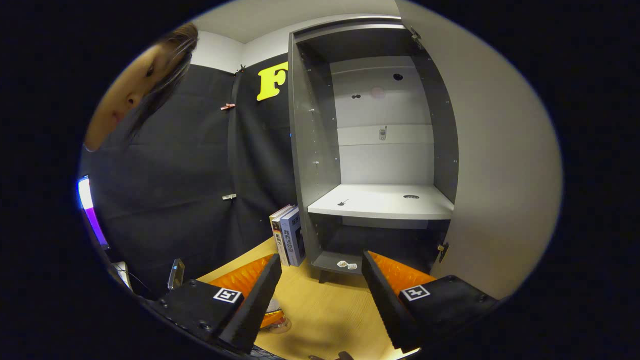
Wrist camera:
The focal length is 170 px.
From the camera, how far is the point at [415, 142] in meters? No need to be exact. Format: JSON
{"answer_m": 0.49}
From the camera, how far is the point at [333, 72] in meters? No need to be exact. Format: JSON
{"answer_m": 0.56}
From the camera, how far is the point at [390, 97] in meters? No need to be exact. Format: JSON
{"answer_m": 0.50}
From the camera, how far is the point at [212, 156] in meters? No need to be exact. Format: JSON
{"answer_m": 0.87}
